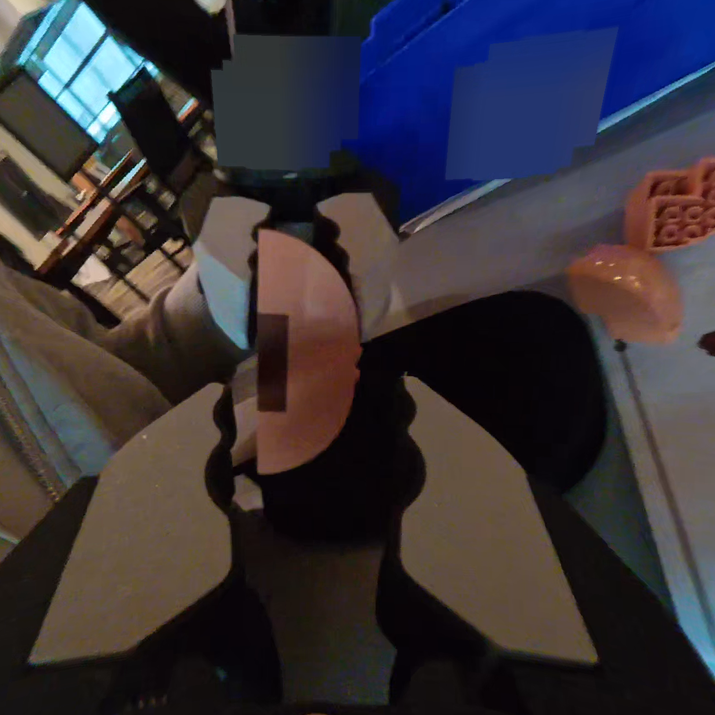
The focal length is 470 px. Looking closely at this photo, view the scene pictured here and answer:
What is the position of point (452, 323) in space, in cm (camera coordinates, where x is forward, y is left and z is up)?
(27.0, -5.1, 1.5)

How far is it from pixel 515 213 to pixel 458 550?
298mm

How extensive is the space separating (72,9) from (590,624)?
22.337 feet

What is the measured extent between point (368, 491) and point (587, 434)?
97 mm

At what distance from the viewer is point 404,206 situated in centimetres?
38.8

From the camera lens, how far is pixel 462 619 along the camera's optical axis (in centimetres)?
6.2

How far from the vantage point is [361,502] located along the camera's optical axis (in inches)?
8.65

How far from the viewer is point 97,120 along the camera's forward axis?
191.90 inches

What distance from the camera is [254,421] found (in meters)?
0.304

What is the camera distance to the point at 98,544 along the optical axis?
0.069 meters

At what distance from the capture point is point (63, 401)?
0.222 m

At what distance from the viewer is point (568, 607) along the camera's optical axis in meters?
0.066

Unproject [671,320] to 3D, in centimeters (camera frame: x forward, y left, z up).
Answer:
(20.3, -12.5, 1.2)

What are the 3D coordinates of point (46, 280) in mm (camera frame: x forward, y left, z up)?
(1996, 1361, 319)

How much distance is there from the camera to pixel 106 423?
24.3cm
